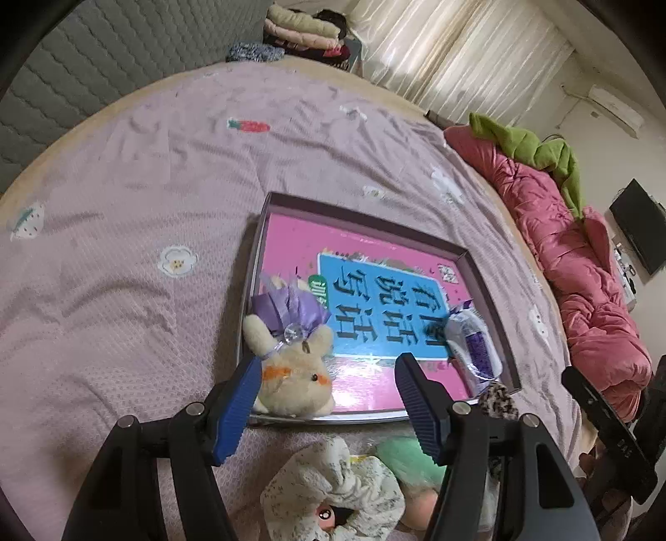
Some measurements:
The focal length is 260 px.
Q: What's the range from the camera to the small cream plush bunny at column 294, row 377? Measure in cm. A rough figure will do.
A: I'd estimate 15 cm.
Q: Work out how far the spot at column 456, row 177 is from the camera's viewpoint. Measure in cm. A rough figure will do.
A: Somewhere near 57 cm.
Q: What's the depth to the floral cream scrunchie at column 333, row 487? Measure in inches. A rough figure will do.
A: About 5 in.
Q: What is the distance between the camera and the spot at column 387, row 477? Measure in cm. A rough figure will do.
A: Its depth is about 14 cm.
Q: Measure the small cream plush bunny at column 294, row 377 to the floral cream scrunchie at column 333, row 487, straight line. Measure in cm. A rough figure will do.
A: Roughly 7 cm.
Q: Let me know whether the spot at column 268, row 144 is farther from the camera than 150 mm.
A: yes
